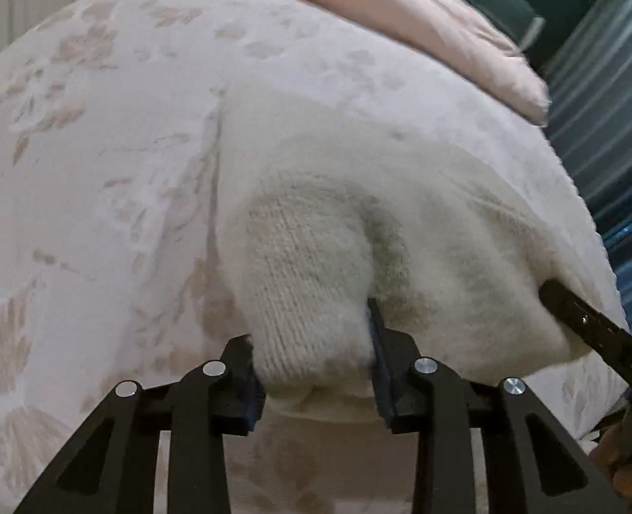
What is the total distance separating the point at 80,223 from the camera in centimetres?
14.9

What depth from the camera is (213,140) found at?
0.743 feet

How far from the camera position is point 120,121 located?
0.193 meters

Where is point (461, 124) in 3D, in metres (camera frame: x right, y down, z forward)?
(0.304, -0.269, 0.535)

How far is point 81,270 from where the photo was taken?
0.455 feet

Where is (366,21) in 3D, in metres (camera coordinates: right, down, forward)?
(0.139, -0.639, 0.641)

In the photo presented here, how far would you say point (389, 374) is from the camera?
0.079m

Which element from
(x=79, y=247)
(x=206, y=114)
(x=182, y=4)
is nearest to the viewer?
(x=79, y=247)

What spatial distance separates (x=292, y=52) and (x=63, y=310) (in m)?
0.426

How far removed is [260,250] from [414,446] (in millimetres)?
178

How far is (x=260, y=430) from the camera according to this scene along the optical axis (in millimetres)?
147

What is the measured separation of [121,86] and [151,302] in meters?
0.210

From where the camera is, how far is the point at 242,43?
0.329 m

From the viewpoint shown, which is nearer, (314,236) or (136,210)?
(314,236)

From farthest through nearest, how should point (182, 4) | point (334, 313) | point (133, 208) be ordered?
point (182, 4)
point (133, 208)
point (334, 313)

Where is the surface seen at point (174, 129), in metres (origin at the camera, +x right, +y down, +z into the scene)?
(-0.117, -0.102, 0.214)

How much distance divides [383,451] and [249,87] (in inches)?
13.40

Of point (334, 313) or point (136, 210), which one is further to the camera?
point (136, 210)

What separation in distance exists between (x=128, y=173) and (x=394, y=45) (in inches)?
30.72

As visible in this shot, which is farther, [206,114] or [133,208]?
[206,114]

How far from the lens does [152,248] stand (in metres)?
0.167

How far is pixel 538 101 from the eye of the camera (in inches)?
42.36

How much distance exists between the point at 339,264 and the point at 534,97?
1.632 metres
